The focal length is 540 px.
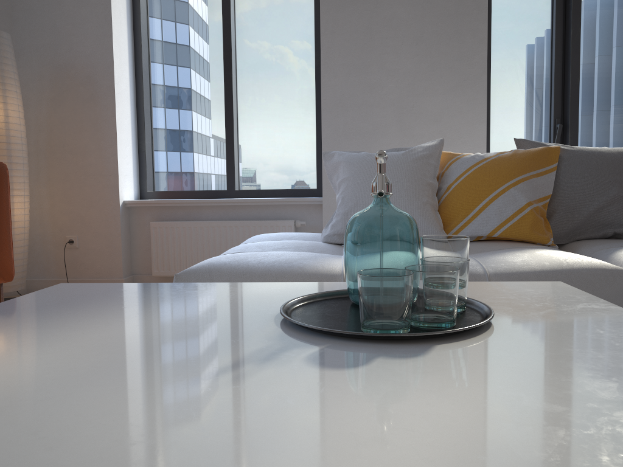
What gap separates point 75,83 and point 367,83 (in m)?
1.84

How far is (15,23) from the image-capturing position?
11.2 feet

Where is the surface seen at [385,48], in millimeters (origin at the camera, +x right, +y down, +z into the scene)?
(448, -1119, 3271)

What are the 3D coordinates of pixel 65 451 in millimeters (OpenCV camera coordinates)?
(-189, 168, 415)

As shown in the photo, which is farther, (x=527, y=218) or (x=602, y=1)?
(x=602, y=1)

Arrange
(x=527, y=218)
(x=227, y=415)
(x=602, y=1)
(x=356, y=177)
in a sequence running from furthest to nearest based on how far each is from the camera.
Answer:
(x=602, y=1)
(x=356, y=177)
(x=527, y=218)
(x=227, y=415)

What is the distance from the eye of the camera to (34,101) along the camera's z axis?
3.44 meters

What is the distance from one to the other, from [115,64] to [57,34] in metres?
0.40

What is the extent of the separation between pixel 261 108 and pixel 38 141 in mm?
1476

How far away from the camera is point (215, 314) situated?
878 mm

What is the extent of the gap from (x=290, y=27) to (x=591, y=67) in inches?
81.3

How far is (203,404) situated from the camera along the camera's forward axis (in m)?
0.50

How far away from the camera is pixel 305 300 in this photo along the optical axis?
0.94 metres

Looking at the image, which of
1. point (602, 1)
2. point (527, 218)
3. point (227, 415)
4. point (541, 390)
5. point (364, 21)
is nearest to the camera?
point (227, 415)

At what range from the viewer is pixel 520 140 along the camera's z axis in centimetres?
237

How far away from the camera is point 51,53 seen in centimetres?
341

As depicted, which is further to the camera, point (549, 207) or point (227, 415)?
point (549, 207)

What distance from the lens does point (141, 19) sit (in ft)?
12.2

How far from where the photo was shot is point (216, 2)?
3.77 metres

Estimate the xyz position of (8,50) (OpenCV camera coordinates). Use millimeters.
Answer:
(-1682, -1016, 2998)

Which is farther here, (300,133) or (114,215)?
(300,133)

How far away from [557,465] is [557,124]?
3667 mm

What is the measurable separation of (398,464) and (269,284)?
78 cm
